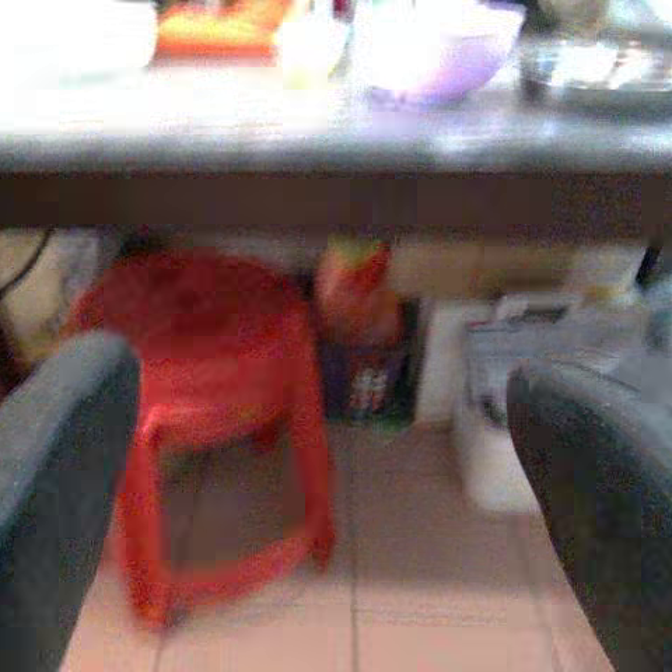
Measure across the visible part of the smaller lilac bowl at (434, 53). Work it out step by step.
Physical span ~ 13.3 cm
Edge pixels: (358, 59), (511, 48)
Span in the image = sqrt((511 - 358)**2 + (59 - 48)**2) = 153 px
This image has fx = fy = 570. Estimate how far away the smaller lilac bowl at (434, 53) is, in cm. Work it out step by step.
Depth = focal length * physical span / span in the image = 570 * 13.3 / 153 = 49.5 cm
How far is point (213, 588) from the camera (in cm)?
78.1
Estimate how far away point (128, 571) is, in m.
0.789
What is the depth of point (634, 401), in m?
0.078
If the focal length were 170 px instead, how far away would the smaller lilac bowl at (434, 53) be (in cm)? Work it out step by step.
Depth = focal length * physical span / span in the image = 170 * 13.3 / 153 = 14.8 cm
